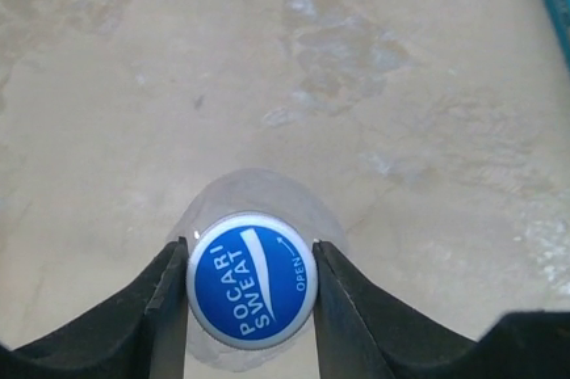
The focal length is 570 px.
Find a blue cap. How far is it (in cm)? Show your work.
Location: (252, 266)
Edges: (252, 213), (252, 349)
Apparent span = 349 − 213 = 136 px
Real span ≈ 3.0 cm
Depth = focal length × real span / apparent span = 570 × 3.0 / 136 = 12.6 cm
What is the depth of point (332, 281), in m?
0.111
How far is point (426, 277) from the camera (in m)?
0.381
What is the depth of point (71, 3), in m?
0.478
